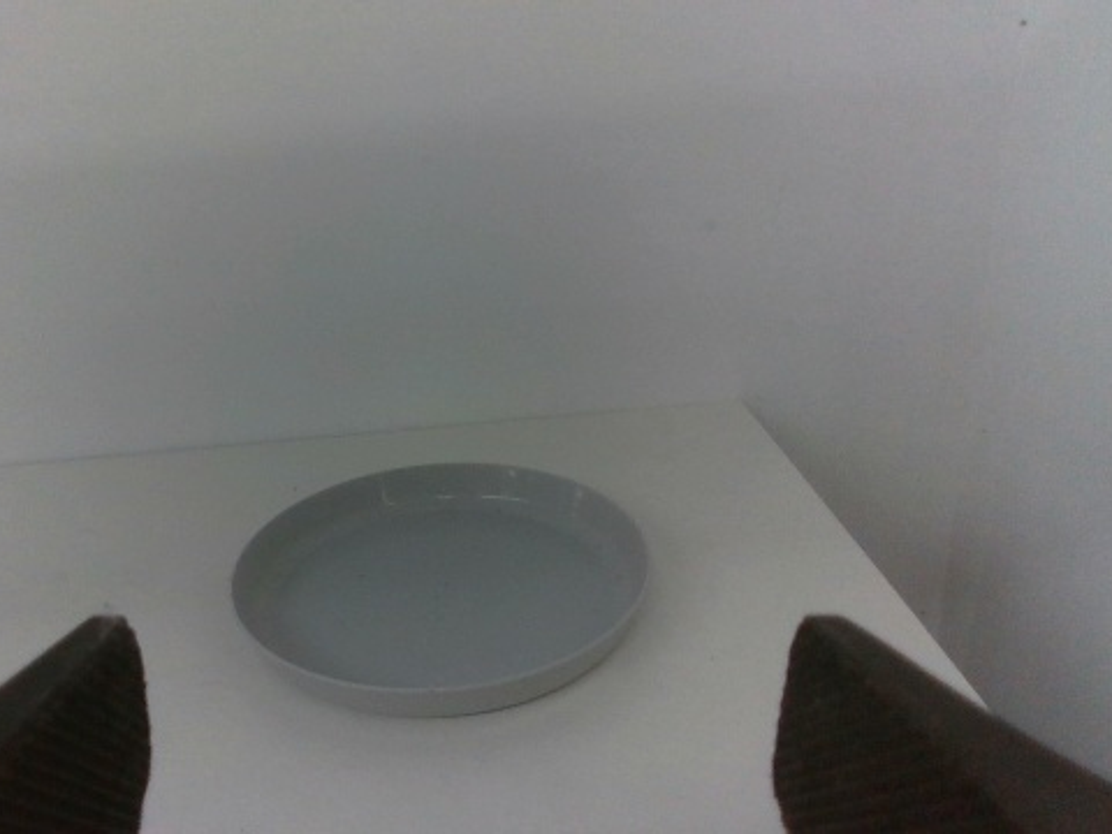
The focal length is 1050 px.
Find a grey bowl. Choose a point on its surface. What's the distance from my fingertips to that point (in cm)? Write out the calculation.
Where the fingertips would meet: at (466, 694), depth ≈ 11.9 cm
Grey bowl: at (443, 578), depth ≈ 49.3 cm
Forward = object depth − fingertip depth = 49.3 − 11.9 = 37.4 cm
Right of the fingertips ≈ 1.0 cm
Down from the fingertips ≈ 4.5 cm
Distance = √(forward² + right² + down²) = √(37.4² + 1.0² + 4.5²) = 37.7 cm
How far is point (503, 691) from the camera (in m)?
0.404
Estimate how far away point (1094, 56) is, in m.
0.522
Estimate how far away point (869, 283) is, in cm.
63.8
